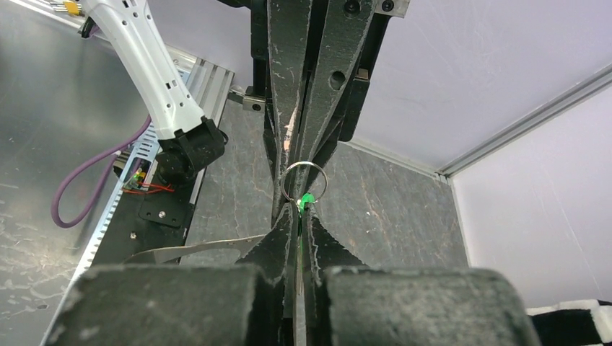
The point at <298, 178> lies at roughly 15.4 centimetres from the camera.
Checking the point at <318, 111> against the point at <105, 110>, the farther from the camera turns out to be the point at <105, 110>.
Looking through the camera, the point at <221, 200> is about 58.5 centimetres away.
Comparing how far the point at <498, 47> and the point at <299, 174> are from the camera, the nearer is the point at <299, 174>.
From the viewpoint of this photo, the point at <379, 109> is 81.3 centimetres away.
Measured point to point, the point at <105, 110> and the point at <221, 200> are 26.4 centimetres apart.
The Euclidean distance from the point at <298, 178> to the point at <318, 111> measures 3.4 centimetres.
